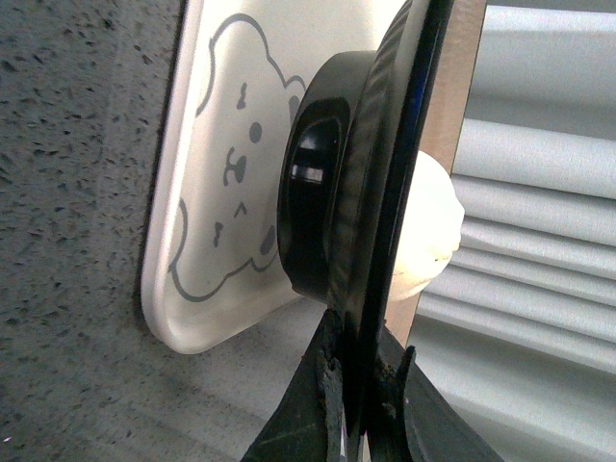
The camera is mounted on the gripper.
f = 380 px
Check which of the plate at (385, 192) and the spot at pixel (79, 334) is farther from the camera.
Looks like the spot at pixel (79, 334).
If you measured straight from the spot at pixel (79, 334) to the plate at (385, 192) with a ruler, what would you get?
They're about 0.096m apart.
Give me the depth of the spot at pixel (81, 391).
0.114m.
